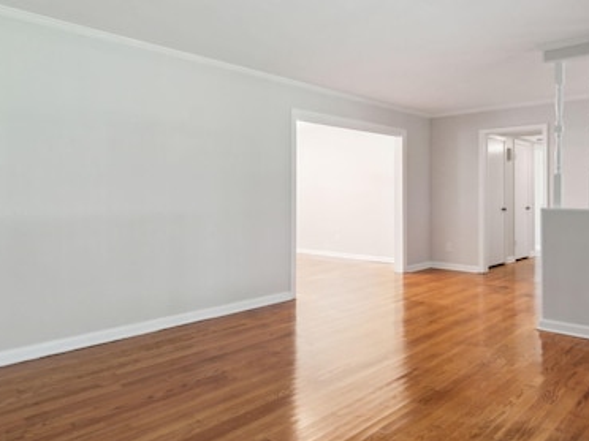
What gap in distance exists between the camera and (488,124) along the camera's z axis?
262 inches

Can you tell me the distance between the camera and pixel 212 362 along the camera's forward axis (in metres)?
3.54

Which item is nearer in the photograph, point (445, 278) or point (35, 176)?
point (35, 176)

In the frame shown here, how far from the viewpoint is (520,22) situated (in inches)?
130

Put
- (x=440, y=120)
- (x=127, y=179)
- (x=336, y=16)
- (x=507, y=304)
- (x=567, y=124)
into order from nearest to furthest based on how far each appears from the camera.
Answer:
(x=336, y=16)
(x=127, y=179)
(x=507, y=304)
(x=567, y=124)
(x=440, y=120)

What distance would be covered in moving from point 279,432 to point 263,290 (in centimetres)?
278

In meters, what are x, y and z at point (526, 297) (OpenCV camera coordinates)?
(2.70, 0.89, 5.26)

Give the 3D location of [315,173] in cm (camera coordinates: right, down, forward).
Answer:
(44, -94, 903)

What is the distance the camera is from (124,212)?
414 centimetres

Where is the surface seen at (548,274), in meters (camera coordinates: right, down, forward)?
(2.28, 0.48, 4.02)

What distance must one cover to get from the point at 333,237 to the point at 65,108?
581cm

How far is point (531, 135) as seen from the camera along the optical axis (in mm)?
7219

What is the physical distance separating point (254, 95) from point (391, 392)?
3323mm

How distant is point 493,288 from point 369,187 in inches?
121

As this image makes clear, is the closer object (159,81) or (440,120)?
(159,81)

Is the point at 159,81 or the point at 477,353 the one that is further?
the point at 159,81

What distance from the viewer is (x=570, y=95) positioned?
5.61 metres

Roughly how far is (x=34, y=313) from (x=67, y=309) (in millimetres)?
226

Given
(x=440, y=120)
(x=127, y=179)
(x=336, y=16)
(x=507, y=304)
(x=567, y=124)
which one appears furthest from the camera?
(x=440, y=120)

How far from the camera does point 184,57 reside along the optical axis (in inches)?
174

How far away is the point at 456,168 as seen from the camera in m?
7.10

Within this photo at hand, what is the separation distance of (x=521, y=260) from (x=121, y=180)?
6874 mm

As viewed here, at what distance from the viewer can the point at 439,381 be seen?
3.00 meters
